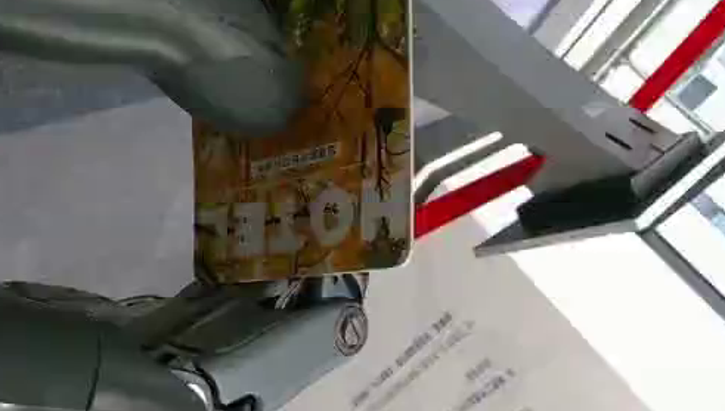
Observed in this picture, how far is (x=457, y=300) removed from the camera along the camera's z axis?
3.397m

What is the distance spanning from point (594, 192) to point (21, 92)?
124.5 cm

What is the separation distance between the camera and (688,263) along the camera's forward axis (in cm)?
346.8

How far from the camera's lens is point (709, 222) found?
3353 millimetres

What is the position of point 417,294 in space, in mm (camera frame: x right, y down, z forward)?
(281, 472, 3504)

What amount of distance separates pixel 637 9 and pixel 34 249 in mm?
2954

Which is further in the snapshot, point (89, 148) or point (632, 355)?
point (632, 355)

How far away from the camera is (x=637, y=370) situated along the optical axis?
3.089 meters

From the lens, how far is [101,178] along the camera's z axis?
6.153ft

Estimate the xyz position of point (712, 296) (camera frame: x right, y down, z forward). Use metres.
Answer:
(1.738, 0.447, 3.406)

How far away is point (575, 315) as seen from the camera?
312.8 centimetres

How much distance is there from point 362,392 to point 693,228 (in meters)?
1.989

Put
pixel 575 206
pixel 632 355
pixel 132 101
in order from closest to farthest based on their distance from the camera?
pixel 575 206, pixel 132 101, pixel 632 355

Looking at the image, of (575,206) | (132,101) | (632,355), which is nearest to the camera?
(575,206)

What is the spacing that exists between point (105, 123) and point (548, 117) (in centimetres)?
117.2

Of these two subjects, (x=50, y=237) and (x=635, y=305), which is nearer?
(x=50, y=237)

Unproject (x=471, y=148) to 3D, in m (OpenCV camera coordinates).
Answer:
(0.553, -0.297, 3.351)

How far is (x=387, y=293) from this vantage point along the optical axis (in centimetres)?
359.6

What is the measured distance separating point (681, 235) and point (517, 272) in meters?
0.934

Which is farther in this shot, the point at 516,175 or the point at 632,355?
the point at 632,355

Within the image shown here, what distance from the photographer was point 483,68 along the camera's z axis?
119.7 centimetres

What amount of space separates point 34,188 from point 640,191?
4.931ft

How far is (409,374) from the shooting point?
365.3cm
